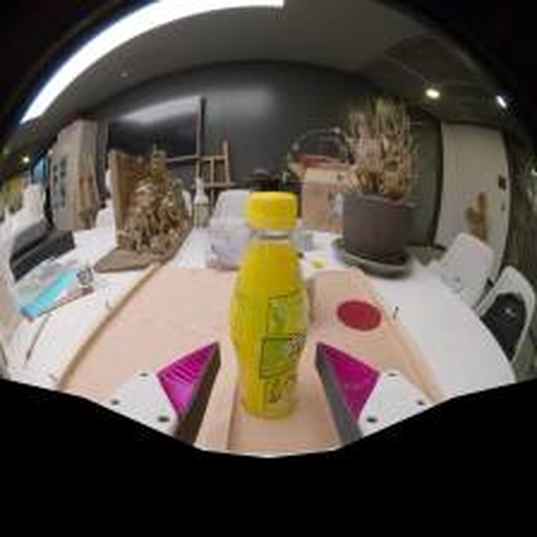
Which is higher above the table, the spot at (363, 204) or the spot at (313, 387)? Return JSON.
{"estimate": "spot at (363, 204)"}
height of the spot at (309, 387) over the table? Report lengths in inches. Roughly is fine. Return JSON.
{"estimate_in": 0}
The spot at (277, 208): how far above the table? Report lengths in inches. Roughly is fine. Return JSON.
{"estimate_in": 9}
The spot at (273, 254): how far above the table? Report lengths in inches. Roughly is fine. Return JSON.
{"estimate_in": 7}
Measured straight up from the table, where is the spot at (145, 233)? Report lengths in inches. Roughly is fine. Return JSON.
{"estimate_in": 3}
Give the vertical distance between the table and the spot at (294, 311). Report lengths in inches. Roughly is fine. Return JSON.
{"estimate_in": 6}
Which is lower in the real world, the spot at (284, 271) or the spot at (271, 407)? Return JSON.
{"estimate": "spot at (271, 407)"}
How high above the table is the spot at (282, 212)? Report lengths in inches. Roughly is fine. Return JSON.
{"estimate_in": 8}
